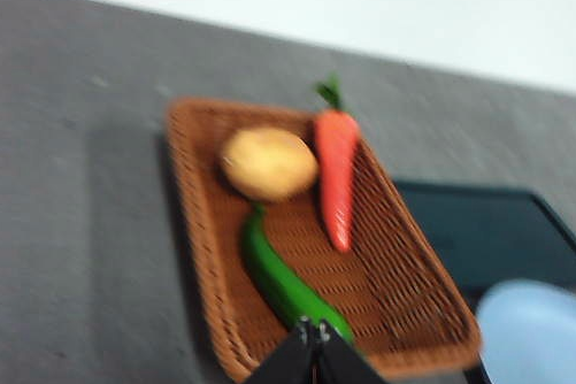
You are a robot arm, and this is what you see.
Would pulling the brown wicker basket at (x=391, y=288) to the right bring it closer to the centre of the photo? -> no
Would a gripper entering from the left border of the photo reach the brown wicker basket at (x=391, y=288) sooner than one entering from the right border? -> no
